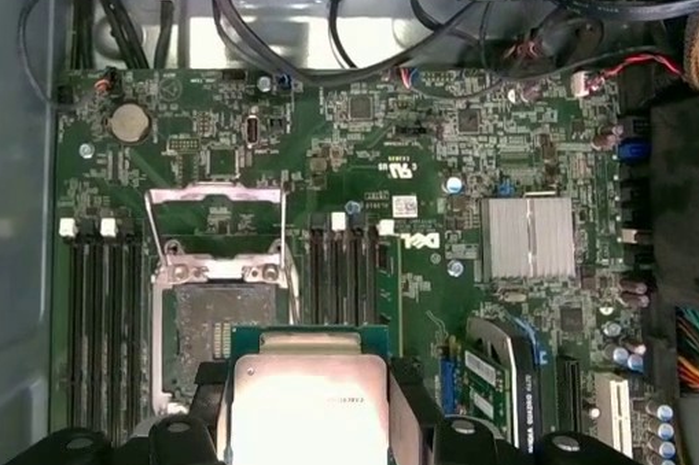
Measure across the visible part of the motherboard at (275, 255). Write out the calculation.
Actual size ~ 30.0 cm
Endpoints: (55, 249), (625, 267)
Apparent size = sqrt((625 - 55)**2 + (267 - 249)**2) = 570 px
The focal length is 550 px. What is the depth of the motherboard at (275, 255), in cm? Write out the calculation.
Distance = focal length * actual size / apparent size = 550 * 30.0 / 570 = 28.9 cm
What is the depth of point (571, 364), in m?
0.276
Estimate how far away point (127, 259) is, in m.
0.282
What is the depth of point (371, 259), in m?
0.281
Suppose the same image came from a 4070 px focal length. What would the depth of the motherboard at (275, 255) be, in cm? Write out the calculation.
Distance = focal length * actual size / apparent size = 4070 * 30.0 / 570 = 214.2 cm
